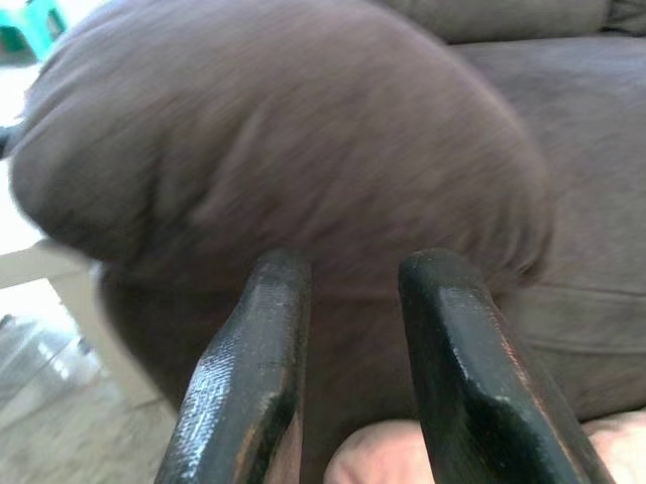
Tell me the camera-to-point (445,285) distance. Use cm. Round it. It's about 7 centimetres away.
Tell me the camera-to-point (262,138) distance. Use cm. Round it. It's about 13 centimetres away.
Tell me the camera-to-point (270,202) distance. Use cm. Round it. It's about 14 centimetres away.
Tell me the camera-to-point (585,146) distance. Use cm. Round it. It's about 33 centimetres away.
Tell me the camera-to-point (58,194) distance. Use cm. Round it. It's about 13 centimetres away.
